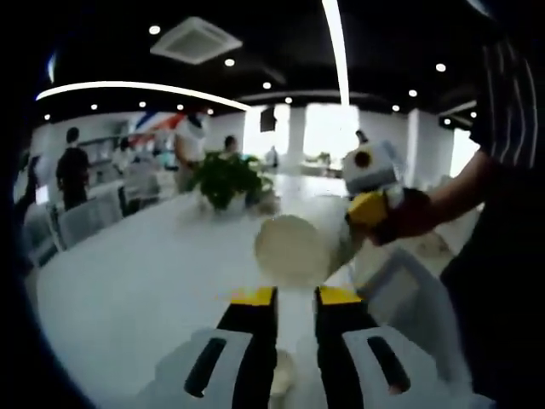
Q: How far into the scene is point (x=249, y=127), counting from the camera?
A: 542.6 centimeters
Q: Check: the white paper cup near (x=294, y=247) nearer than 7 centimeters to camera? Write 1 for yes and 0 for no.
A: 0
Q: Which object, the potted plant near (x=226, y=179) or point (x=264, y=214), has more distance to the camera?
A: point (x=264, y=214)
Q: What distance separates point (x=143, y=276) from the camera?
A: 37.7 centimeters
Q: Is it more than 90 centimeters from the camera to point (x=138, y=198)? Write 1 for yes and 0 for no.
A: 1
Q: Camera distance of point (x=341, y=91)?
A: 373.7 centimeters
